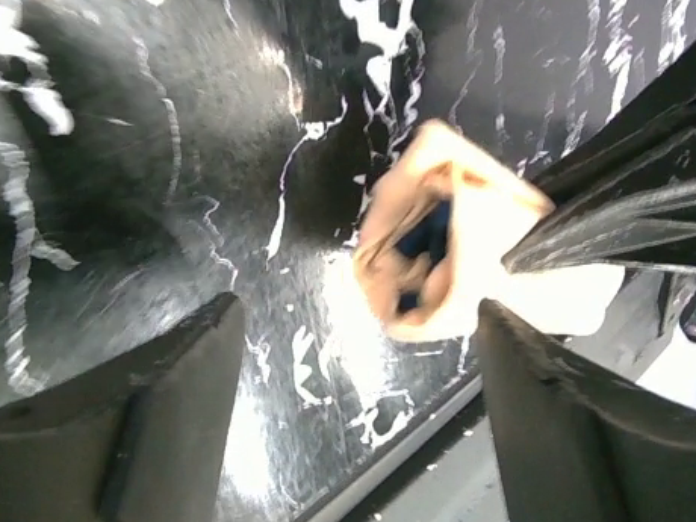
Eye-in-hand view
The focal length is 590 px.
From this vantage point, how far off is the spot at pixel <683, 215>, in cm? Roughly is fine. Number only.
15
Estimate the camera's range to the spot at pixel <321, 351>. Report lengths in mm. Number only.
208
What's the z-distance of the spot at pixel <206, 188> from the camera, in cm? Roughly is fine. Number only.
15
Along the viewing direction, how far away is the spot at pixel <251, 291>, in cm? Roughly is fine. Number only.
18
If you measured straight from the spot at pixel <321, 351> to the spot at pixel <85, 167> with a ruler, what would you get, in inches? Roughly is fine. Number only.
4
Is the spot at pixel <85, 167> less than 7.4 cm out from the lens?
No.
